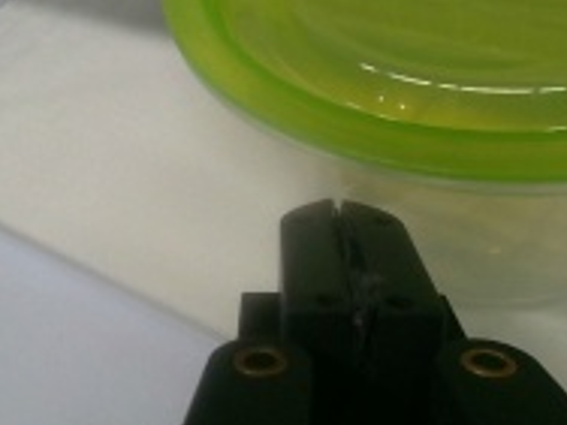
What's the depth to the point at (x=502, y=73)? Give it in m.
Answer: 0.169 m
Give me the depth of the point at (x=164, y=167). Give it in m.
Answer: 0.173 m
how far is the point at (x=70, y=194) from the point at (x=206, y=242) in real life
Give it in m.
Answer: 0.044 m
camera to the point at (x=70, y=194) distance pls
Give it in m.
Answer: 0.173 m
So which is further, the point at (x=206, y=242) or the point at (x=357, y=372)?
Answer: The point at (x=206, y=242)
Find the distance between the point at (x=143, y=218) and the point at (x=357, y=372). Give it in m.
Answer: 0.097 m
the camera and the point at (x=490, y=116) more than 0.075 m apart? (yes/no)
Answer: Yes
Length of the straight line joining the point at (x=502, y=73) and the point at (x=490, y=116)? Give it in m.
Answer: 0.016 m
